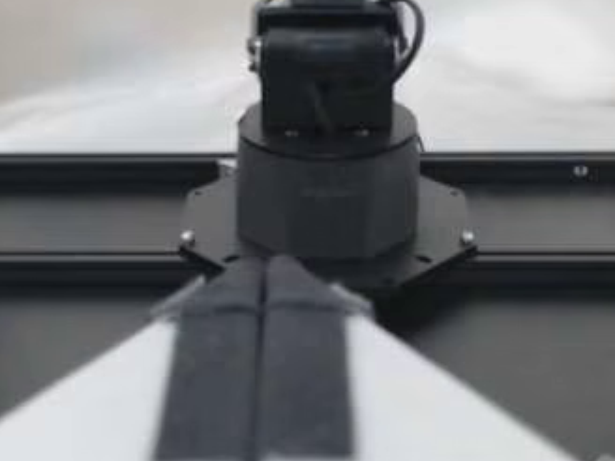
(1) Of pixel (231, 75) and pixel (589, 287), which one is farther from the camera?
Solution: That would be pixel (231, 75).
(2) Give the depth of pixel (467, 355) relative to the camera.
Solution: That's 73.0 centimeters.
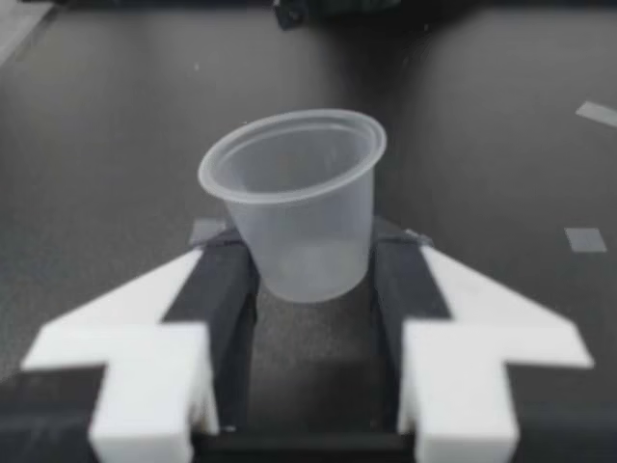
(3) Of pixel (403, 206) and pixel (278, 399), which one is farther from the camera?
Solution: That would be pixel (403, 206).
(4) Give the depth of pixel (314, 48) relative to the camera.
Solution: That's 51.2 centimeters.
